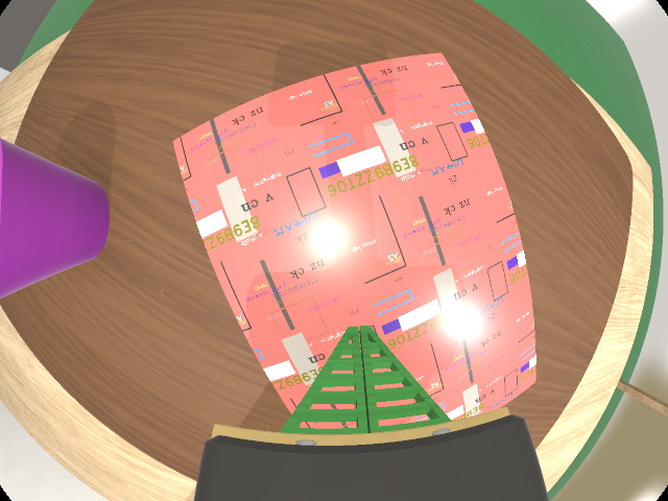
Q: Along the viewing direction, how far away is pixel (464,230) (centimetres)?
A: 11.0 centimetres
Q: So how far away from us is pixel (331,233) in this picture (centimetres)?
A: 10.7 centimetres
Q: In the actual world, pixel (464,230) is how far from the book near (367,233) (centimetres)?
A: 4.8 centimetres
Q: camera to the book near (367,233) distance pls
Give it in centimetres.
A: 10.8 centimetres
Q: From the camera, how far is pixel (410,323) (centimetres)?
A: 11.2 centimetres
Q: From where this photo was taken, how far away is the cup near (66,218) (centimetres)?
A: 7.1 centimetres
